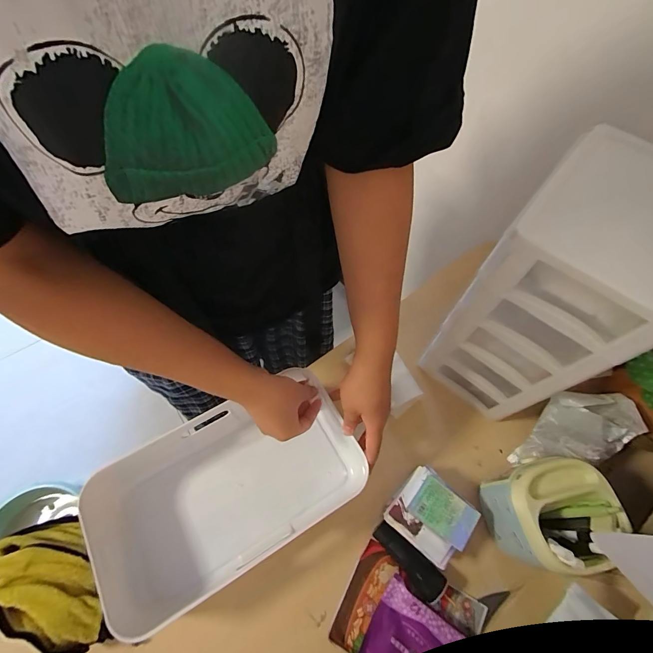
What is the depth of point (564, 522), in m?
0.361
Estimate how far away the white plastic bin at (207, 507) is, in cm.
44.1
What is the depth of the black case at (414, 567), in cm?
42.9
